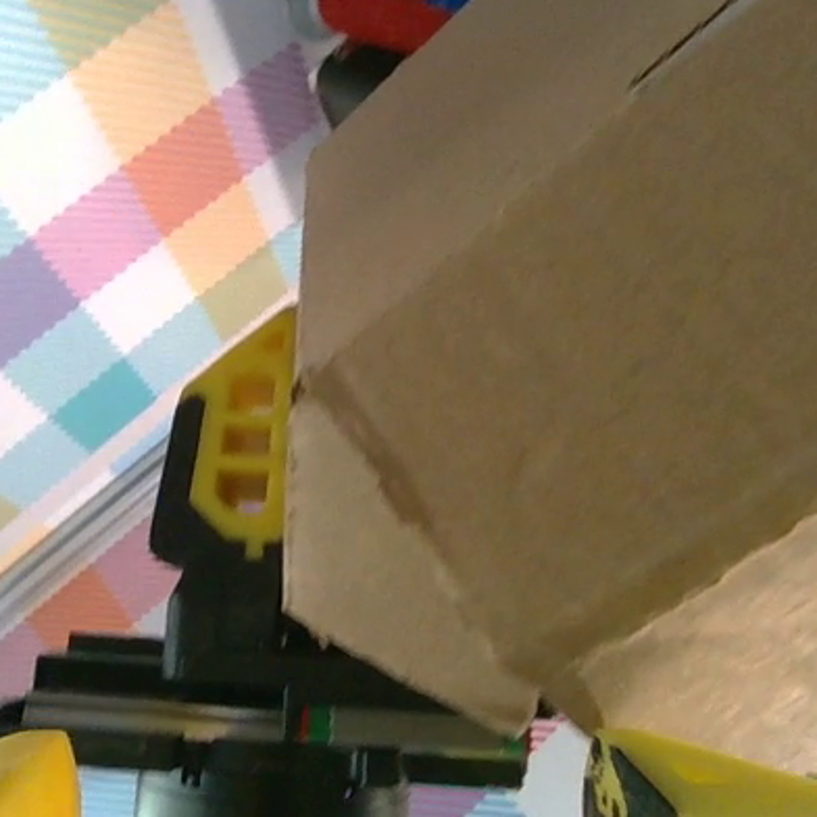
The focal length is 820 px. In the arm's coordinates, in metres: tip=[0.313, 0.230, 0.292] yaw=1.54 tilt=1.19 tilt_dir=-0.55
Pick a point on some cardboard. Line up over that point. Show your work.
Cardboard: at (642, 434)
Going straight down, the gripper lands at: (482, 634)
Gap right in the image ≈ -0.007 m, after correcting for the viewing angle (in raw pixels, the point is right of the landing spot)
Gap up in the image ≈ 0.013 m
Image right, in the arm's axes = (cos(yaw), sin(yaw)) = (cos(1.54), sin(1.54)) = (0.031, 1.000)
Image up, in the arm's axes = (-sin(yaw), cos(yaw)) = (-1.000, 0.031)
Move = gap right × image right + gap up × image up = -0.007 × (0.031, 1.000) + 0.013 × (-1.000, 0.031) = (-0.013, -0.007) m
Target = tip + move = (0.313, 0.230) + (-0.013, -0.007) = (0.300, 0.223) m
Distance to move = √((-0.013)² + (-0.007)²) = 0.015 m
Lined up before the move (within 0.02 m)? 0.015 < 0.02, so yes
